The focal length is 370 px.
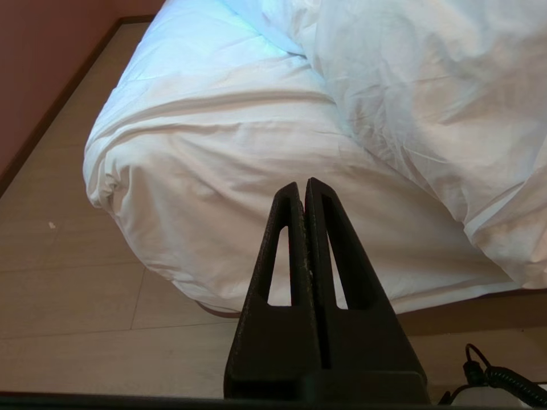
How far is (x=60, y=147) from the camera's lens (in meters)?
1.415

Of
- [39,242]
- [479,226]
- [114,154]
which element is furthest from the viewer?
[39,242]

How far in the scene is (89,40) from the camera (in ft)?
6.405

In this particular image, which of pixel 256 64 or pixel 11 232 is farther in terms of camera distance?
pixel 11 232

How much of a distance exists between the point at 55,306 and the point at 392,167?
0.909 metres

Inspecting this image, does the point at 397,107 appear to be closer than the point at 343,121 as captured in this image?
Yes

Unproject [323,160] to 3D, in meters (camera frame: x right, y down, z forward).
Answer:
(0.057, -0.050, 0.421)

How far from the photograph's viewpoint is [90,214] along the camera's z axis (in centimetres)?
115.0

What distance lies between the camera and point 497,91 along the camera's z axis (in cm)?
29.4

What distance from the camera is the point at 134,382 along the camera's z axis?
783 mm

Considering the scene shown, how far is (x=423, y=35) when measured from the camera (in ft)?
1.027

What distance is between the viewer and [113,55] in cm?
198.9

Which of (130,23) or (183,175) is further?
(130,23)

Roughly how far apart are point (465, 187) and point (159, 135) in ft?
1.071

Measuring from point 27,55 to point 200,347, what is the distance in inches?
53.99

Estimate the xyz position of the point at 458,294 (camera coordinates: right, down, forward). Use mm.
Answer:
(262, 126, 524)

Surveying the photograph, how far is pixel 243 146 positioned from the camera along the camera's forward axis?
42.9 centimetres

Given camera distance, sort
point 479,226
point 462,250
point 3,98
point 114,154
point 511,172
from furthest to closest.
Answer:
point 3,98, point 462,250, point 114,154, point 479,226, point 511,172

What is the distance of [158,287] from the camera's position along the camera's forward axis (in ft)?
3.106

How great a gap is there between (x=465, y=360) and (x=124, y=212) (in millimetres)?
731

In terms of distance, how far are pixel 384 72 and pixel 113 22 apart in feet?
7.934

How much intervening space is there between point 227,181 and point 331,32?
19.9 cm

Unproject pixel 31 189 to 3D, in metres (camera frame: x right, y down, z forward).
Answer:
(-0.834, -0.054, 1.260)
